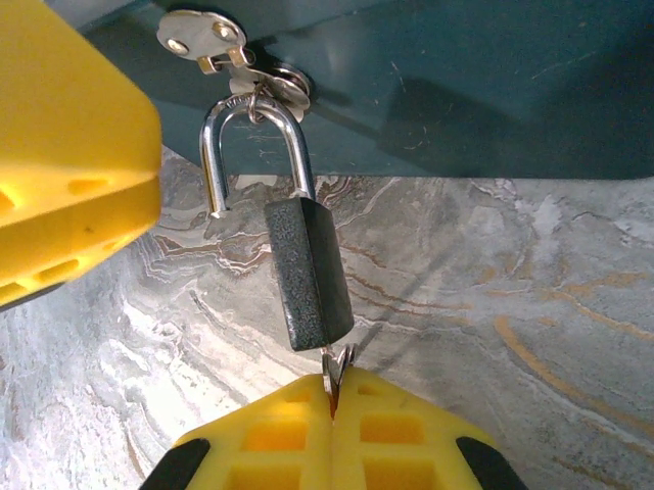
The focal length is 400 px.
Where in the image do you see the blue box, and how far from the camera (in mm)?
(460,92), 78 mm

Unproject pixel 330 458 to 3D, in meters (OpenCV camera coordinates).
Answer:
(0.000, 0.032, 0.059)

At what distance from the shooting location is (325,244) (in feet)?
0.265

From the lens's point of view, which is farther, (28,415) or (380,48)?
(28,415)

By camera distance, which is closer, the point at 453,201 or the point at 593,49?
the point at 593,49

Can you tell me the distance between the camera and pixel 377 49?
2.91 inches

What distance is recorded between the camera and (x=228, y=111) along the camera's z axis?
3.42 inches

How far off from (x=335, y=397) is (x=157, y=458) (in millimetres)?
88

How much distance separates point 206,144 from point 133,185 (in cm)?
2.0

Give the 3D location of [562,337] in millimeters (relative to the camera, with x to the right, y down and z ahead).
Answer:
(50, 19, 84)

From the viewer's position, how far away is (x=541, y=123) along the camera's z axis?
0.261 feet

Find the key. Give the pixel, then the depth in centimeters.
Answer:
(334, 370), 8.9 centimeters

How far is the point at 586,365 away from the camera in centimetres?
8.0

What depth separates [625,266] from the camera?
8.2cm

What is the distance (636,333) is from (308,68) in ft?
0.280

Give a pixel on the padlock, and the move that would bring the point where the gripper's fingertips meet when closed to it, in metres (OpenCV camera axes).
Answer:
(307, 276), offset (-0.005, -0.030, -0.020)

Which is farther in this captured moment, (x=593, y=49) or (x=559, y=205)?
(x=559, y=205)

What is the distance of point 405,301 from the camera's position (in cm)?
10.6

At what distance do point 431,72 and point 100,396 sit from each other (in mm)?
169

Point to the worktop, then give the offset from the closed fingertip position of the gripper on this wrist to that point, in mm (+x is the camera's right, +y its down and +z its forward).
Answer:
(511, 286), offset (42, -26, 0)

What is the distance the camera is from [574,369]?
81 mm
